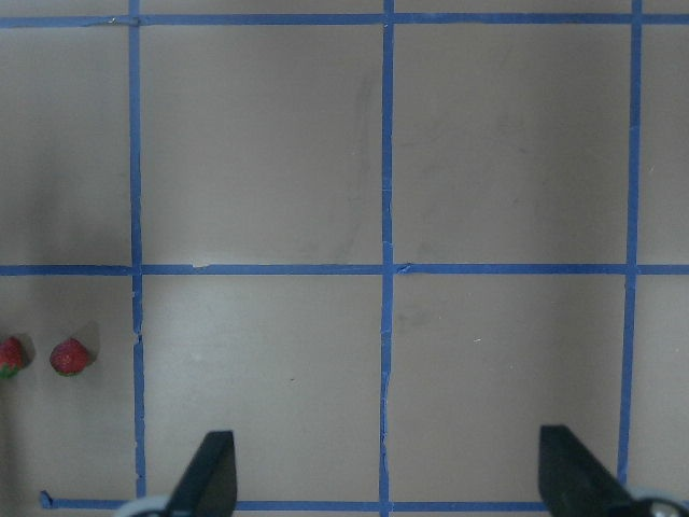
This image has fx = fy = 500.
Query: How far are the pincers' tips from the strawberry seen at [70, 355]?
Result: around 40.9 cm
